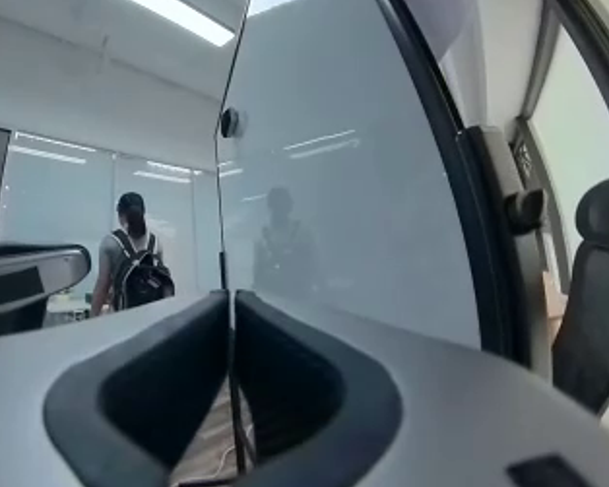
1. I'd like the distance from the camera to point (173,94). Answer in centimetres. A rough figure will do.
approximately 314 cm
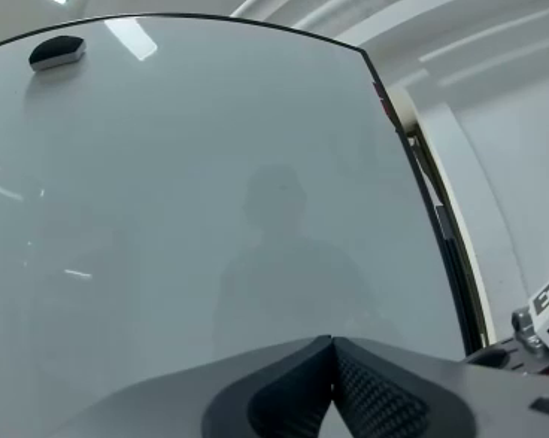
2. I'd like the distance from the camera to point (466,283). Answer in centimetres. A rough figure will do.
approximately 28 cm
